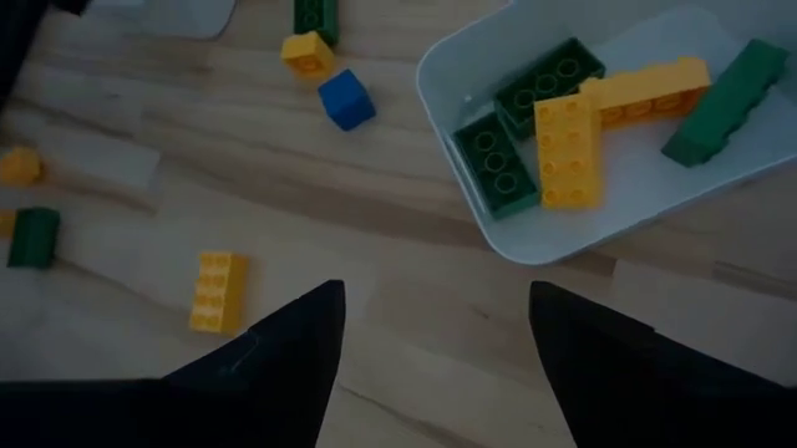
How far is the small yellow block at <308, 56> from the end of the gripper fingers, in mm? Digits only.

283

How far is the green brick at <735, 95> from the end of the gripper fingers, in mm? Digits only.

216

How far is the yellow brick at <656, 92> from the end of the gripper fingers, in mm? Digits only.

200

